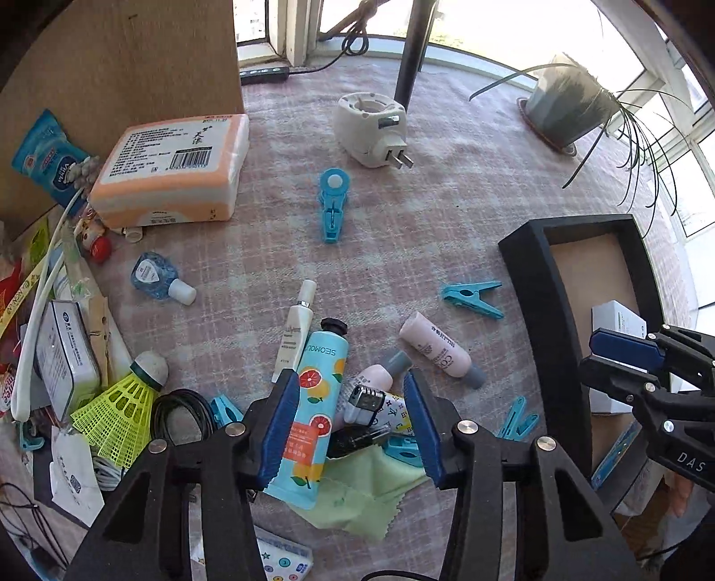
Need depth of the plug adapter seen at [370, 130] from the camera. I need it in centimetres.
16.9 cm
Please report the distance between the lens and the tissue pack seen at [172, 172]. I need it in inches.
5.0 in
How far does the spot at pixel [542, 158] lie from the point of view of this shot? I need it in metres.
0.264 m
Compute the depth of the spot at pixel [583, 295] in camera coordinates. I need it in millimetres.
215 mm
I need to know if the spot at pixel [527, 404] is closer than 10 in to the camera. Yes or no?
yes
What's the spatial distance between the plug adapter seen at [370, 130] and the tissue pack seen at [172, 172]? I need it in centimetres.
13.7 cm
